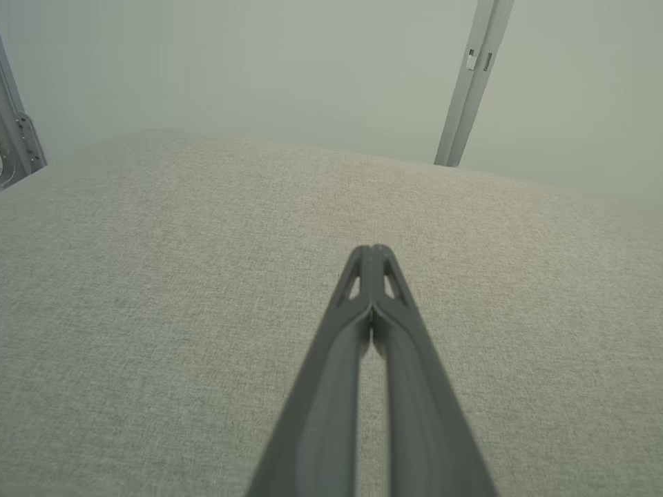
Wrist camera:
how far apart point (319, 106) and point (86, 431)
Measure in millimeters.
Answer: They're about 720 millimeters apart.
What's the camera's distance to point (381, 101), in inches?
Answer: Approximately 29.0 inches.
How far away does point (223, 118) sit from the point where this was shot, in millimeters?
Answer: I'd say 793 millimeters.
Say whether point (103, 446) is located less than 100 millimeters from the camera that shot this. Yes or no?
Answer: No
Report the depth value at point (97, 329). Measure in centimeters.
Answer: I'd say 21.6 centimeters.
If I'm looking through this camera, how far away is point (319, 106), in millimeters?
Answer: Looks like 757 millimeters.
